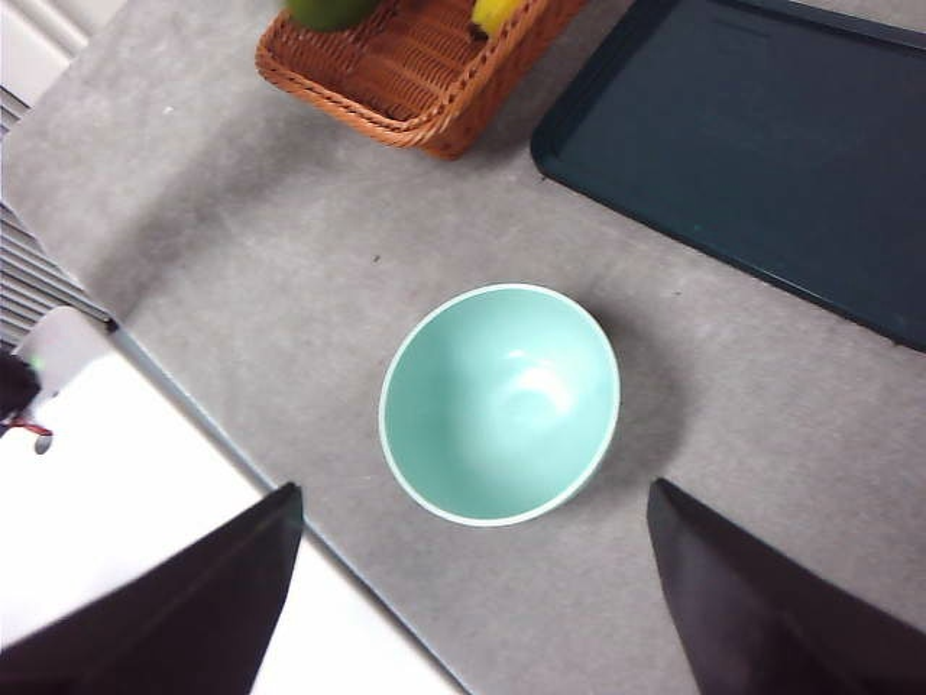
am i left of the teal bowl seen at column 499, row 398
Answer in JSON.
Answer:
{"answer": true}
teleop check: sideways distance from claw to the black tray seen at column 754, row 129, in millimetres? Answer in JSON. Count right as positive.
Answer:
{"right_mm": 159}
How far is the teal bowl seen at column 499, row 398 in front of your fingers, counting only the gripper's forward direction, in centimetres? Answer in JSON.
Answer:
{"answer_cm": 22.9}
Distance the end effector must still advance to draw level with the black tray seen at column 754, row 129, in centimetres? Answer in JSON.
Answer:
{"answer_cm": 28.8}
